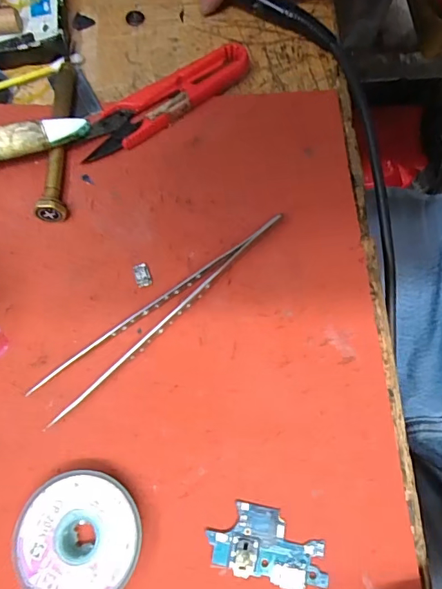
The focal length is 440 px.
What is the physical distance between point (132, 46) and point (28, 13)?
0.210 feet

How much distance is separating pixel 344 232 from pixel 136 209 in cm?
10.0

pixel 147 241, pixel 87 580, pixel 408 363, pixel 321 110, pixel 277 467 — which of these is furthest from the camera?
pixel 408 363

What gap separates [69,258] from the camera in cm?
20.5

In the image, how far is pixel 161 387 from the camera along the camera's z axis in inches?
7.36

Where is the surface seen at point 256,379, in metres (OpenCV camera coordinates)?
(0.015, 0.037, 0.188)

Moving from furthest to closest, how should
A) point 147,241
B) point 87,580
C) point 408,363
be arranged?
point 408,363
point 147,241
point 87,580

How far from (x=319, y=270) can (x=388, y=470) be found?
8.9 cm

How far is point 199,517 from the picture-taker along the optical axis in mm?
171

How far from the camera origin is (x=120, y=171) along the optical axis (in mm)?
218

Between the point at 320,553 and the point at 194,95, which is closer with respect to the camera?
the point at 320,553

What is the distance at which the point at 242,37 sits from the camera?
0.823ft

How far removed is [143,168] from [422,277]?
0.878 ft

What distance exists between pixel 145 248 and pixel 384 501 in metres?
0.15

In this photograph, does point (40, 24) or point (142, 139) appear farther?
point (40, 24)

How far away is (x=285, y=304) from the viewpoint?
199 mm

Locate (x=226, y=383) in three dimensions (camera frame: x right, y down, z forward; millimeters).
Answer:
(2, 38, 188)

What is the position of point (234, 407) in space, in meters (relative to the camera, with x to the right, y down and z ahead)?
(0.006, 0.047, 0.185)

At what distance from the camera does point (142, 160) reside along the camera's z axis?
220 millimetres

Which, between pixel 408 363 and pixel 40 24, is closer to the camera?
pixel 40 24

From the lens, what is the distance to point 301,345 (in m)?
0.19

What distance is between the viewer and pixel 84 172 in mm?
219

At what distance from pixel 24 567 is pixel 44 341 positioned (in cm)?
8.5
